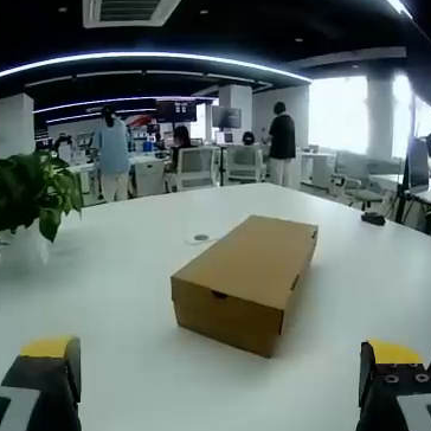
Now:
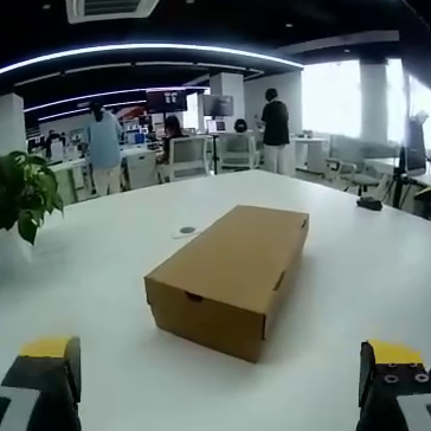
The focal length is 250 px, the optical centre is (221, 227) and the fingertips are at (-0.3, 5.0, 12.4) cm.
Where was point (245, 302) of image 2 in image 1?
[265, 299]
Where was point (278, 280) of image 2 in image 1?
[294, 282]
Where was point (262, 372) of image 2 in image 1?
[275, 366]
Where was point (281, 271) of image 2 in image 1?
[296, 275]
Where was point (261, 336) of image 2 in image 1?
[277, 331]
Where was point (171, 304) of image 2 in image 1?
[194, 302]
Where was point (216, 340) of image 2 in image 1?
[233, 336]
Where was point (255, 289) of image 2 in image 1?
[274, 289]
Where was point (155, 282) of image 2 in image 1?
[182, 281]
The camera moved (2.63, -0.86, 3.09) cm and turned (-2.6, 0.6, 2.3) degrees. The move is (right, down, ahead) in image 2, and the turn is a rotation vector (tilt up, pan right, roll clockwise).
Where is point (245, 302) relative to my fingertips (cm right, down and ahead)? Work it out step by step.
In image 1: (265, 299)
Lens distortion: too large to triangulate
Depth ≈ 24.9 cm
Right of the camera ≈ 2.5 cm
Down from the camera ≈ 7.7 cm
From the fingertips = (right, down, depth) − fingertips = (2.5, 7.7, 24.9) − (-0.3, 5.0, 12.4) = (2.8, 2.7, 12.5) cm
Between the fingers? no
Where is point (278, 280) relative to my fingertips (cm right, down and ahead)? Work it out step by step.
In image 1: (294, 282)
Lens distortion: too large to triangulate
Depth ≈ 28.1 cm
Right of the camera ≈ 6.7 cm
Down from the camera ≈ 6.1 cm
From the fingertips = (right, down, depth) − fingertips = (6.7, 6.1, 28.1) − (-0.3, 5.0, 12.4) = (7.0, 1.1, 15.7) cm
Between the fingers? no
